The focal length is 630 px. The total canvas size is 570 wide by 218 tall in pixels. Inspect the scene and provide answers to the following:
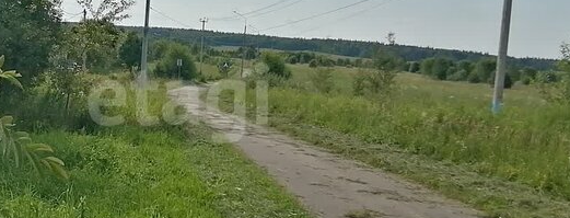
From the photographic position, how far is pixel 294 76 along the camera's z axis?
3747cm

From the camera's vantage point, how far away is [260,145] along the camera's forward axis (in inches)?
481

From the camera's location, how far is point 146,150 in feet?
29.4

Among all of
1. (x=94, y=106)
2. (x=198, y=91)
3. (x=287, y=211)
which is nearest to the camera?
(x=287, y=211)

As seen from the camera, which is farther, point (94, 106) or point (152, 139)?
point (94, 106)

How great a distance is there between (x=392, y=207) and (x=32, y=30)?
23.1 feet

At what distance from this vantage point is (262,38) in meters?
55.2

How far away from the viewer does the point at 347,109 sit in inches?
664

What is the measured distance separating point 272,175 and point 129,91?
30.6ft

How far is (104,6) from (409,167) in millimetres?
7457

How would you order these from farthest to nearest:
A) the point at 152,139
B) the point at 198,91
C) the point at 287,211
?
the point at 198,91, the point at 152,139, the point at 287,211

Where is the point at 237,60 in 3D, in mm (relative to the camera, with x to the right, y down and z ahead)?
(-3805, -3817, 50454)

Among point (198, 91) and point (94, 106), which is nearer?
point (94, 106)

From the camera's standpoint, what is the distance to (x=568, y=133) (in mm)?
11278

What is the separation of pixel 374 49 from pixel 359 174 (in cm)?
1837

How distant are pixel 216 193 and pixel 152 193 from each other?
0.98 meters

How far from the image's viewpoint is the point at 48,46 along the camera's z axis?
11.3 metres

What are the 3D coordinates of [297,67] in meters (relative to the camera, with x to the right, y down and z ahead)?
(0.77, -3.02, 47.31)

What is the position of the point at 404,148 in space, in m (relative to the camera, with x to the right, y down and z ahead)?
(2.16, 0.74, 12.17)

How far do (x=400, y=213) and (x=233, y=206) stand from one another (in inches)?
73.9

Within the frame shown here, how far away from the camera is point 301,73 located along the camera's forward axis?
38250 millimetres

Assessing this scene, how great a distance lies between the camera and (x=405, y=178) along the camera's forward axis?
9.30 m
